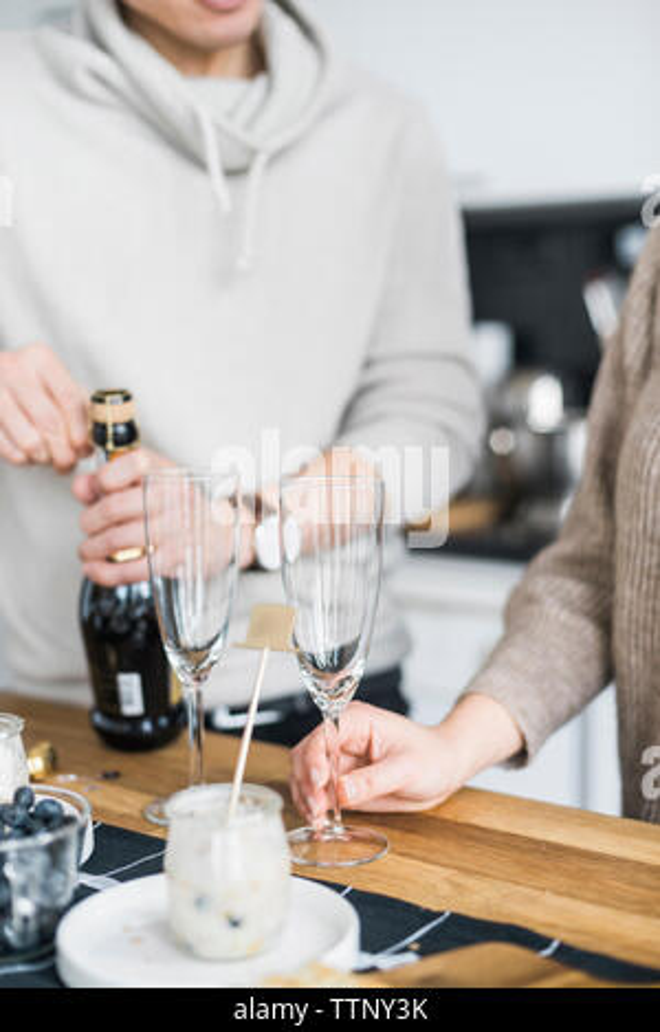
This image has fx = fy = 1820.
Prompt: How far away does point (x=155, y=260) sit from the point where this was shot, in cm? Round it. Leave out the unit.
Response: 156

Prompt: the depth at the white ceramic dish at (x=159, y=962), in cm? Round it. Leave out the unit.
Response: 93

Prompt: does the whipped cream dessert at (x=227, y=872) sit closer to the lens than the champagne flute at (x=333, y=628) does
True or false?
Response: true

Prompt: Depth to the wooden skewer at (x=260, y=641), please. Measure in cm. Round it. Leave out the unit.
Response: 107

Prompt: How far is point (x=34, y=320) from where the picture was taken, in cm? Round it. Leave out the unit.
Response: 153

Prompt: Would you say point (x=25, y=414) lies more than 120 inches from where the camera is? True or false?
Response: false

